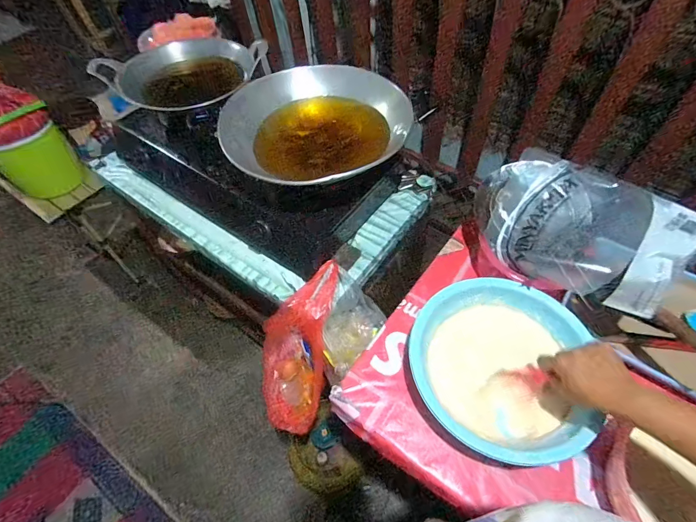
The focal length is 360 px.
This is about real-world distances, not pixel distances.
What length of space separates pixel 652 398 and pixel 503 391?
9.54 inches

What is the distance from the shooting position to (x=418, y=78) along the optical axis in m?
1.312

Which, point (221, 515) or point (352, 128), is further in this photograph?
point (221, 515)

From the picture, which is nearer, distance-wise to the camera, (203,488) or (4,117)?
(4,117)

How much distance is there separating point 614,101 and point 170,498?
1755mm

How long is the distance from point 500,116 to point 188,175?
1.048 meters

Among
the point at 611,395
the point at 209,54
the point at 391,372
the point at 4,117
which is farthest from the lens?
the point at 4,117

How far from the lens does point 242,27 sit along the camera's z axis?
5.048 ft

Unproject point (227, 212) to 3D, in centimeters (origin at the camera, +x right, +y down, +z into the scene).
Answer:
(-27.4, -11.0, 83.0)

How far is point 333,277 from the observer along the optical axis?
0.752 m

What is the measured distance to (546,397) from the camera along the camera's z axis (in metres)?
0.543

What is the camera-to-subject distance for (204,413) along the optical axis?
1420 mm

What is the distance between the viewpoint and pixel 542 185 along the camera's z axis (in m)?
0.618

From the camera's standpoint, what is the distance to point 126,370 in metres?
1.434

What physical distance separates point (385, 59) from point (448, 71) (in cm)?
23.6

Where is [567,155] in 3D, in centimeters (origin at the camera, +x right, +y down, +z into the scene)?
(71.2, -34.2, 114.7)

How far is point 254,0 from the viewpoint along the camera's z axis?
1447 millimetres

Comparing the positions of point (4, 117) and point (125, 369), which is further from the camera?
point (125, 369)

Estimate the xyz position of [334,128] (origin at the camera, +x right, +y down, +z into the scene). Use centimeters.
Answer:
(-2.8, -30.0, 81.4)

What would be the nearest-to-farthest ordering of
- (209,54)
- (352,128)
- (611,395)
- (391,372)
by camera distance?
1. (611,395)
2. (391,372)
3. (352,128)
4. (209,54)

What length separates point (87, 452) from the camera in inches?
49.13

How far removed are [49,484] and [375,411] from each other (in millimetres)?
1247

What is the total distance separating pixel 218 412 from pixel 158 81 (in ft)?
3.819
